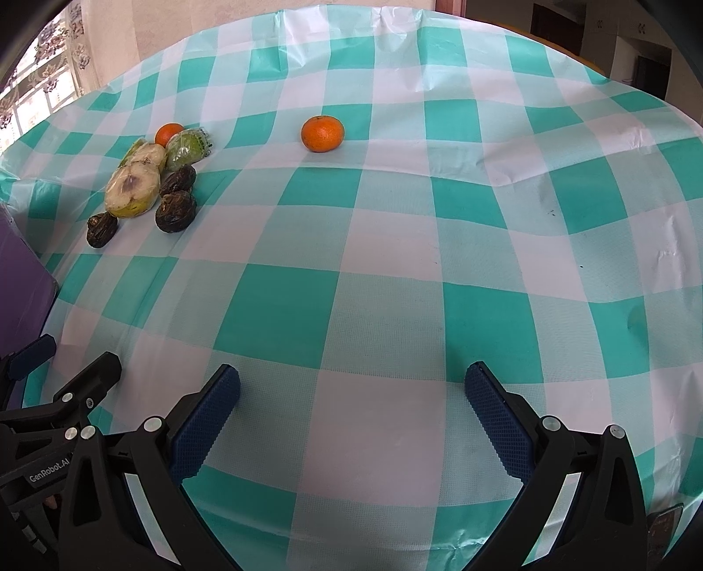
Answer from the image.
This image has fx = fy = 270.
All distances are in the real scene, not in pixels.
Prompt: How far off is the spot at (274, 338) from the spot at (473, 492)?
Response: 0.118 m.

Prompt: Can you see whether the spot at (199, 180) or the spot at (274, 338) is farther from the camera?
Response: The spot at (199, 180).

Prompt: Say the depth of the spot at (473, 341).
Response: 0.125 m.

Prompt: Out of the spot at (272, 290) and the spot at (473, 492), which one is the farther away?
Response: The spot at (272, 290).

Prompt: What distance separates the spot at (327, 504) from the camera?
Response: 0.084 m.

Prompt: I need to know: is the spot at (557, 387) over 0.25 m from the camera?
Response: No.

